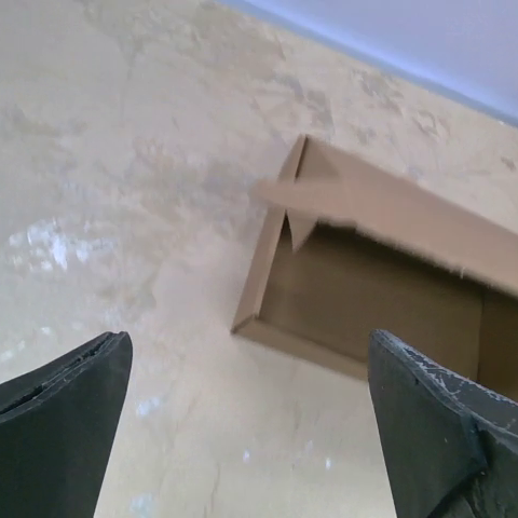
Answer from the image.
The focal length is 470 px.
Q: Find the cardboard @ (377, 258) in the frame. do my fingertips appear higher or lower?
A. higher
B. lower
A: B.
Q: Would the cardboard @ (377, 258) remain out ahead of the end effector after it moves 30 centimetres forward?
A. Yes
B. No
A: B.
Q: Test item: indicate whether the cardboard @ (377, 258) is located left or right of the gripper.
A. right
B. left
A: A.
